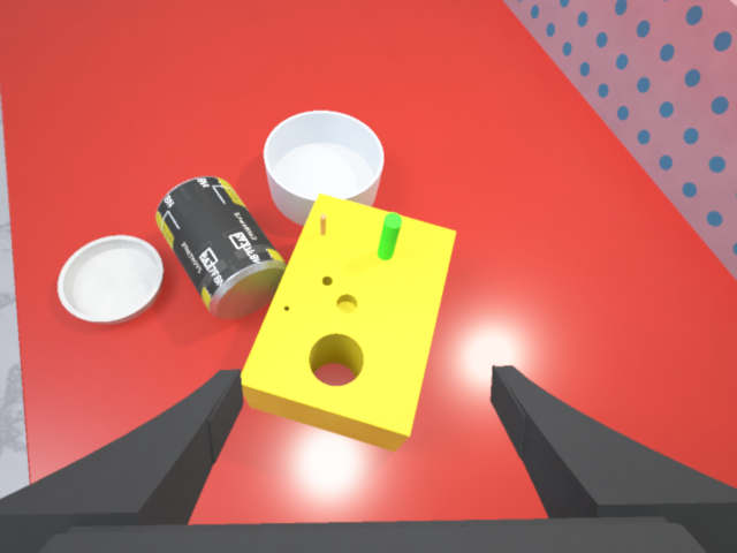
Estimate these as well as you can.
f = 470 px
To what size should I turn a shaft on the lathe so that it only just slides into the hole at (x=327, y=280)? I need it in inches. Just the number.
0.4
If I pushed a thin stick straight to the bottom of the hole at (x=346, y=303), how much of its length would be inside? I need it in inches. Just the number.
0.5
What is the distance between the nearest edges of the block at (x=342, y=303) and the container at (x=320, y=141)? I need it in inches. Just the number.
0.3
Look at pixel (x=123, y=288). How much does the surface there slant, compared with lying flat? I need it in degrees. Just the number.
0
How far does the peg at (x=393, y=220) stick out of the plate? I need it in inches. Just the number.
1.9
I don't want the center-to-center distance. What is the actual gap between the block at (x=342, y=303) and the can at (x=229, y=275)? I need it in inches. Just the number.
0.2
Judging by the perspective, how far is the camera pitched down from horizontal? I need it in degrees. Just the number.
61
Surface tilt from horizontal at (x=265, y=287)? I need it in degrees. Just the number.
90
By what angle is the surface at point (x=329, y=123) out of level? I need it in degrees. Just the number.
89
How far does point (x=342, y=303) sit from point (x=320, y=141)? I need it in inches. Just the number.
8.9
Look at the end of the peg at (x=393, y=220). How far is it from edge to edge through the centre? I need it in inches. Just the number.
0.5
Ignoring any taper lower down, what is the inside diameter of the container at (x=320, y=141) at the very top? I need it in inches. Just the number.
4.4
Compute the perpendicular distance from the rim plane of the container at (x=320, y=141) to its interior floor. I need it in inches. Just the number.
1.7
